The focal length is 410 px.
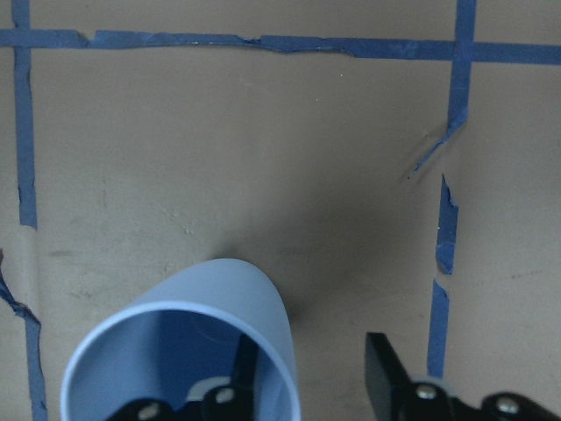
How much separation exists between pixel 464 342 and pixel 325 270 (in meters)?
0.089

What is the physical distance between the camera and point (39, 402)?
0.246 metres

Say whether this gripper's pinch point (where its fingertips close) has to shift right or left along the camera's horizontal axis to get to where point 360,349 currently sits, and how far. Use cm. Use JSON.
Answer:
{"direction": "right", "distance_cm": 3.2}

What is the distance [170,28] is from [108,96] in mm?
49

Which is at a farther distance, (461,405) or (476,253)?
(476,253)

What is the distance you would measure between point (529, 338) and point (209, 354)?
0.592 ft

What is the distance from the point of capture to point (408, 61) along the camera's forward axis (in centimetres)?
21.0

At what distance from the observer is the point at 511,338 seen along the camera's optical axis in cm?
22.7

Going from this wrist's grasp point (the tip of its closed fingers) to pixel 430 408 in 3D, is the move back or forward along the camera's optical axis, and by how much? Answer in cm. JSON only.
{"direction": "back", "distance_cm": 5.5}

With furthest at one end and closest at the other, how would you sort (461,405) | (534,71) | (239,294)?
(534,71) > (239,294) > (461,405)

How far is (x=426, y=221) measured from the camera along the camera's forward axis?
221mm

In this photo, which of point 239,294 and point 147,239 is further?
point 147,239

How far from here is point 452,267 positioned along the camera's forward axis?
224mm

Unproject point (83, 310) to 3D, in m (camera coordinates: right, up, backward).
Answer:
(-0.118, -0.060, -0.237)

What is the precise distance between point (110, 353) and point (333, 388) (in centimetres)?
13.5

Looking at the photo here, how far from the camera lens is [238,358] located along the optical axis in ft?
0.446

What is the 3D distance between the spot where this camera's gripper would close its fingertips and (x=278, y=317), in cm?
2.3

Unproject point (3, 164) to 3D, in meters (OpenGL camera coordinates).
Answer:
(-0.159, 0.024, -0.227)

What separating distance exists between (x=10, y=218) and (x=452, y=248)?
9.86 inches

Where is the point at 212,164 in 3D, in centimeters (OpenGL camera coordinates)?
(-4.0, 2.4, -22.2)

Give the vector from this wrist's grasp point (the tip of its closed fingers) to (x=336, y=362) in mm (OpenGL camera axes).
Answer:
(18, -29, -74)

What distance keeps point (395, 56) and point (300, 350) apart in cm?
17.0

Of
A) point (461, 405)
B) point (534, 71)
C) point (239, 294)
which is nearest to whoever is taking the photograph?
point (461, 405)

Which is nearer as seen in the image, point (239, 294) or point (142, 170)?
point (239, 294)

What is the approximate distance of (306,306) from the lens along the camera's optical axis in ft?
0.756

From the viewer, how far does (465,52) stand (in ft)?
0.683

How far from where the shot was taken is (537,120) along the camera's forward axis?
0.211 meters
